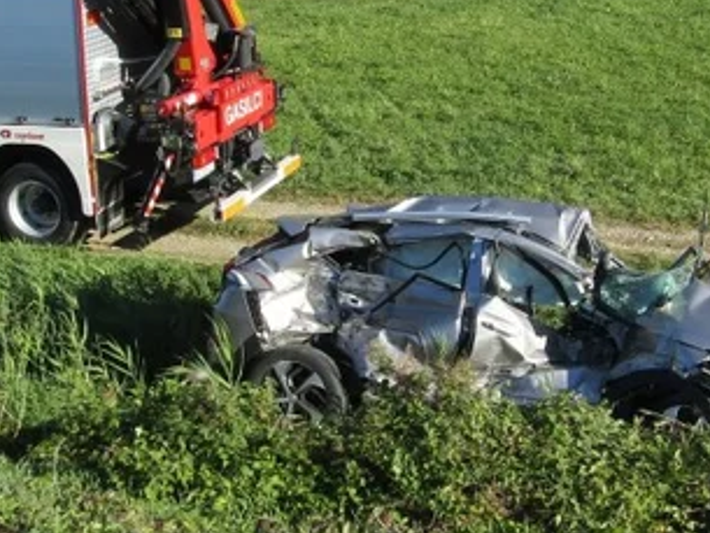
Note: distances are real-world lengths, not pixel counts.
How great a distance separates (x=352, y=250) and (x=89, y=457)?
8.49 feet

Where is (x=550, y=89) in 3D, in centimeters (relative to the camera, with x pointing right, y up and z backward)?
(262, 237, -1793)

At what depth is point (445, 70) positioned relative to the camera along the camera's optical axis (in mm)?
19190

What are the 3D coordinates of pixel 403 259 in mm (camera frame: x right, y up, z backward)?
(351, 52, -9643)

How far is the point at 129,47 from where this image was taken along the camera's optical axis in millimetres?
13097

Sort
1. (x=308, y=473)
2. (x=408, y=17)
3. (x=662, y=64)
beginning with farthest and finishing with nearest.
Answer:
(x=408, y=17), (x=662, y=64), (x=308, y=473)

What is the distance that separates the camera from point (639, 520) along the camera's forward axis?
743 cm

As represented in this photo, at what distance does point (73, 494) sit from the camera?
25.9 ft

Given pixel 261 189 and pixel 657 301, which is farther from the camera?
pixel 261 189

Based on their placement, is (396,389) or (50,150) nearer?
(396,389)

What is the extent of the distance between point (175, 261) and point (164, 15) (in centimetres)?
241

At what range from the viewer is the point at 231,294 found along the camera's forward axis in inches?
377

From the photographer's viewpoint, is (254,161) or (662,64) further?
(662,64)

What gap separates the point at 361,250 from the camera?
10.0 metres

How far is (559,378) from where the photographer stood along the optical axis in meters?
8.85

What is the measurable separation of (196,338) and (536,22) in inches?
517

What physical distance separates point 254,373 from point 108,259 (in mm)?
3476

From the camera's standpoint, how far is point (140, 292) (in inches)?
462

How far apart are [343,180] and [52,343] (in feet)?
15.0

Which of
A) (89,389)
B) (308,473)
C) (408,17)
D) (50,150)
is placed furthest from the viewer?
(408,17)

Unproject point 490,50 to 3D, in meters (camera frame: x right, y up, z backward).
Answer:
(2.06, 3.31, -20.43)

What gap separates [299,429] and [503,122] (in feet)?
28.6

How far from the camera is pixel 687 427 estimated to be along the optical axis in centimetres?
812
